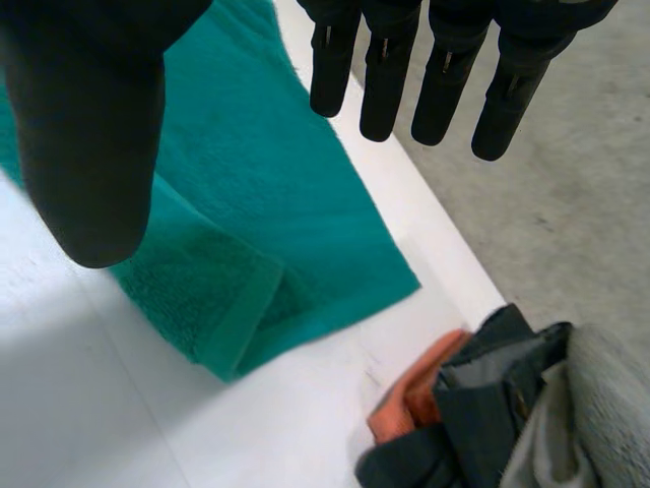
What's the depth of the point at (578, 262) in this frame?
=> 0.553 m.
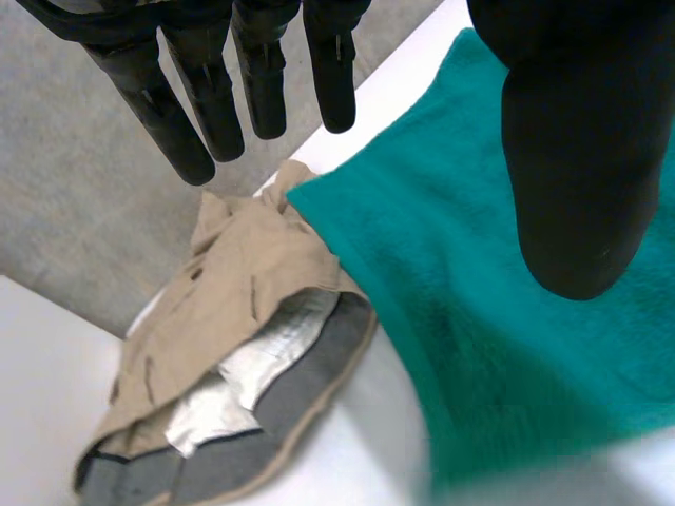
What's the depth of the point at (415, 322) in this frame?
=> 0.279 m.
